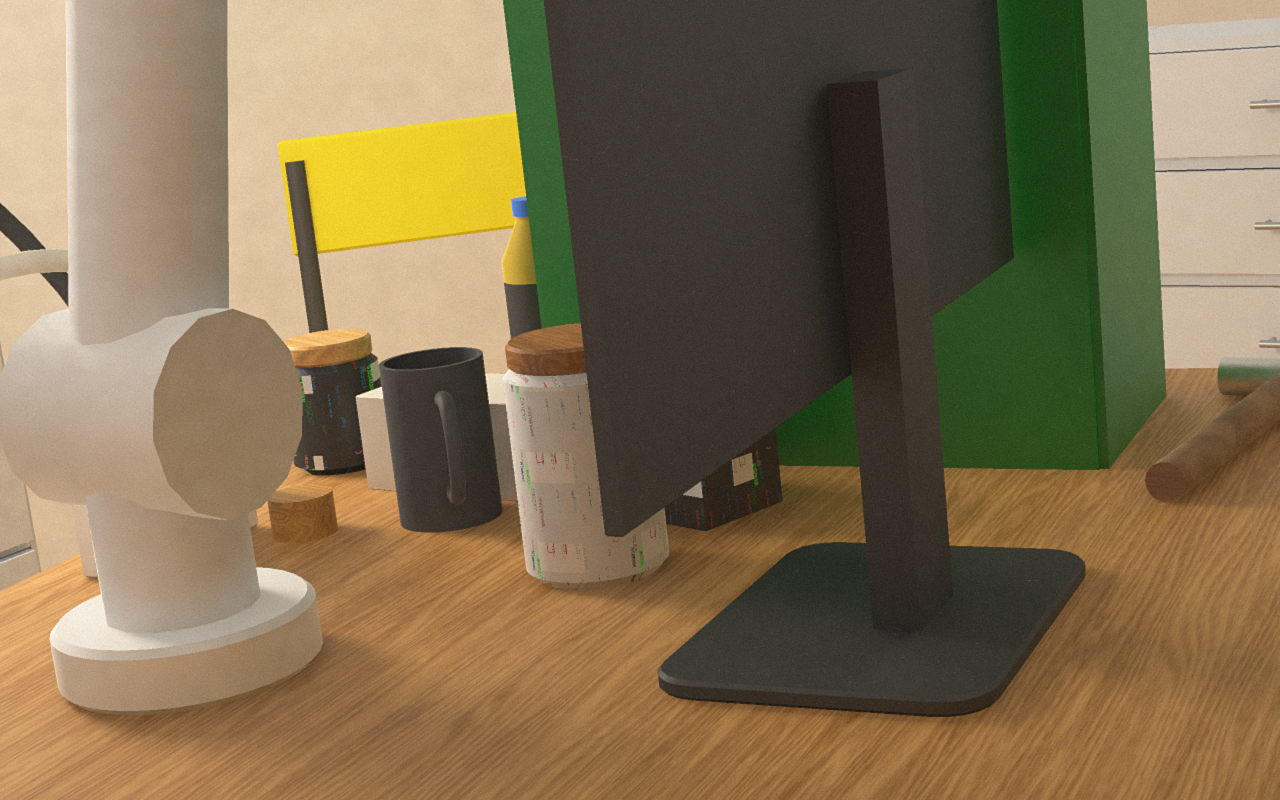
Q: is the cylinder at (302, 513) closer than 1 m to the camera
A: no
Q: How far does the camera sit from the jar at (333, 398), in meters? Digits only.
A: 1.46
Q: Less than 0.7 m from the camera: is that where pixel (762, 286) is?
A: no
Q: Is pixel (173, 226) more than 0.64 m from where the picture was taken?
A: yes
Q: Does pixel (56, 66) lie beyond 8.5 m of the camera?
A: no
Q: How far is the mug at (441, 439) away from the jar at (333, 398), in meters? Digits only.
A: 0.20
